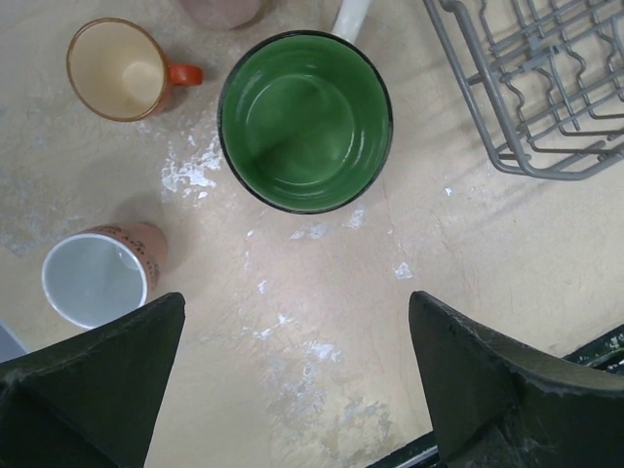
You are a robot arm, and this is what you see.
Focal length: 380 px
[request] After swapping the green-lined mug at pixel [306, 109] with the orange mug at pixel [120, 72], is the orange mug at pixel [120, 72] on the right or left side of the green-lined mug at pixel [306, 109], as seen by the camera? Format: JSON
[reply] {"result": "right"}
[request] Pushing the green-lined mug at pixel [306, 109] in a straight line until it touches the orange mug at pixel [120, 72]: which way does the green-lined mug at pixel [306, 109] travel in the camera's view, left or right? Format: JSON
[reply] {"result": "left"}
